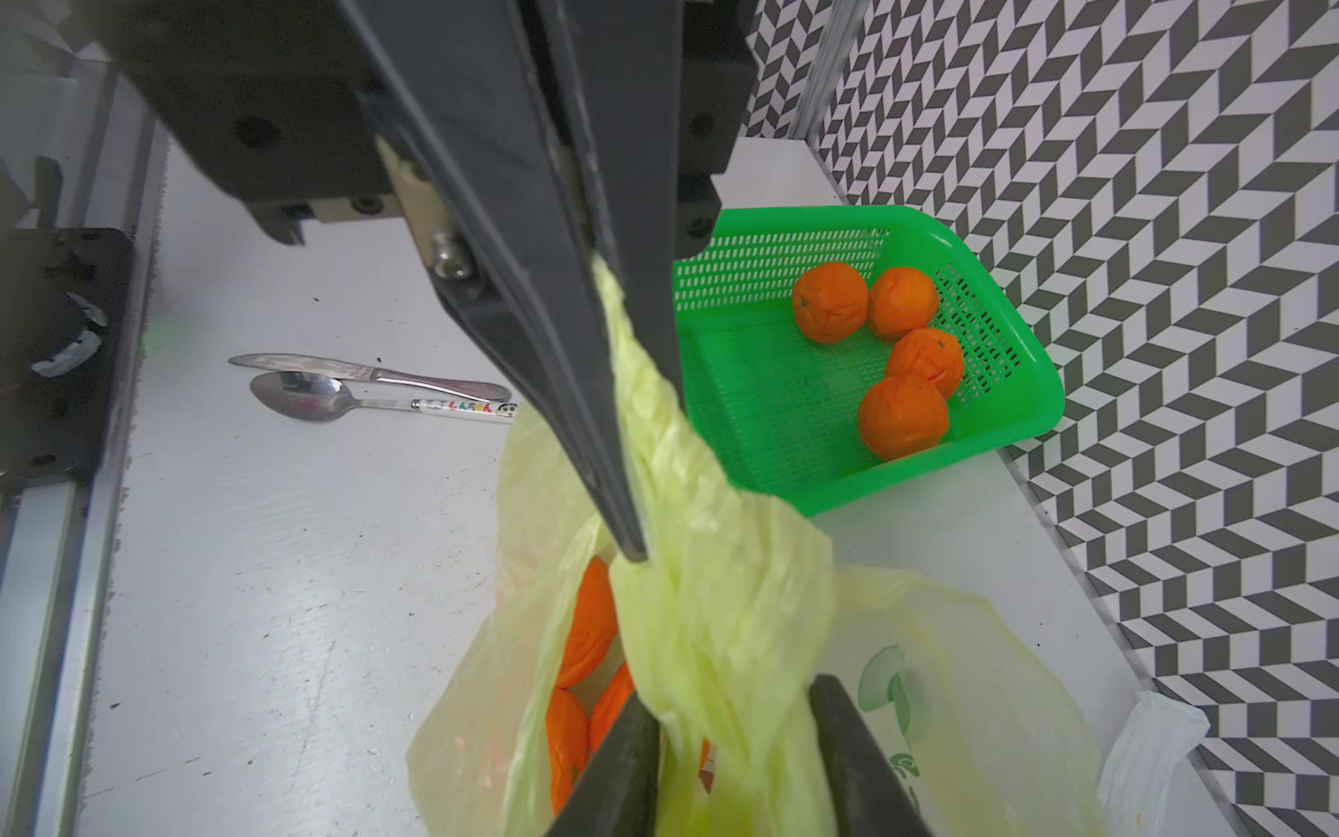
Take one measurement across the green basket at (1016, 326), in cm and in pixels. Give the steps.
True span ≈ 27.4 cm
Edges: (807, 207), (904, 481)
Apparent span = √((904 − 807)² + (481 − 207)²) = 291 px
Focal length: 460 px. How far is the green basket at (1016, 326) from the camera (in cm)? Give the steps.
Depth = focal length × true span ÷ apparent span = 460 × 27.4 ÷ 291 = 43.3 cm
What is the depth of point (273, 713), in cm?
26.5
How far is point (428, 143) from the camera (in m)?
0.06
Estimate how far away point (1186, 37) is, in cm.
35.5
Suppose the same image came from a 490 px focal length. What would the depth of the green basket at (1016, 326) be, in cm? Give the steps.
Depth = focal length × true span ÷ apparent span = 490 × 27.4 ÷ 291 = 46.1 cm
